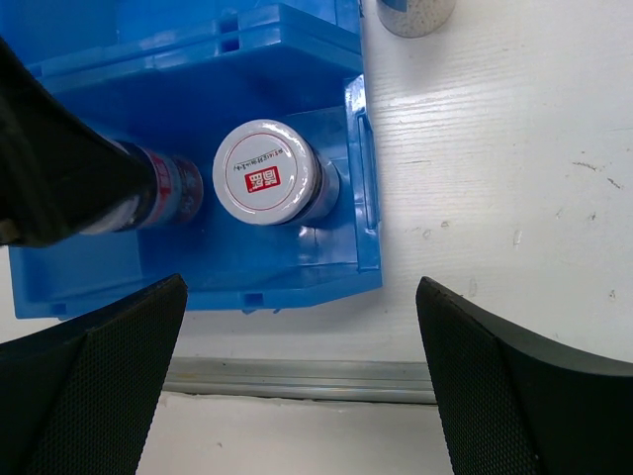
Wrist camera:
The metal rail located at 297,381 is at a depth of 33.1cm.
In camera coordinates, the spot at pixel 92,332 has a depth of 9.0cm.
The distance between the lens and the spot at pixel 98,457 is 9.3cm.
Taking depth into account, the metal rail located at 297,381 and the spot at pixel 92,332 are 26.2cm apart.
Looking through the camera, the spot at pixel 526,181 is about 28.1cm away.
Of the spot at pixel 251,336 and the spot at pixel 316,219, the one with the larger depth is the spot at pixel 251,336.
